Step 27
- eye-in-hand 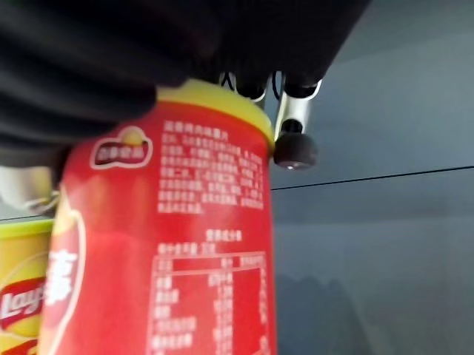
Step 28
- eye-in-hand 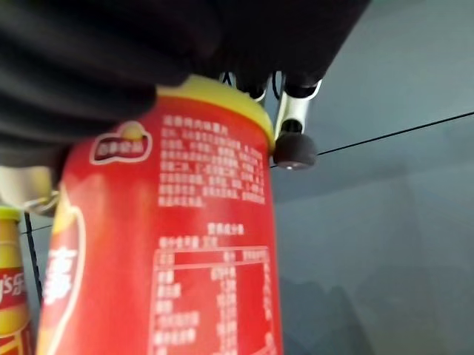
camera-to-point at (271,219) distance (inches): 3.2
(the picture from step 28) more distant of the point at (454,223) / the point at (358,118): point at (358,118)
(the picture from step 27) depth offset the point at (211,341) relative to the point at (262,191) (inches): -0.8
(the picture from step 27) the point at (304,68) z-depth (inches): 2.9
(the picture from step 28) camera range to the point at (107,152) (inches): 2.4
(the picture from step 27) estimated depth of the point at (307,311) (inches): 9.2
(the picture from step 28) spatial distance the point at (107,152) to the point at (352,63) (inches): 10.4
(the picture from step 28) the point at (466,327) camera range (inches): 7.2
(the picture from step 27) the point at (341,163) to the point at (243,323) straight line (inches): 8.3
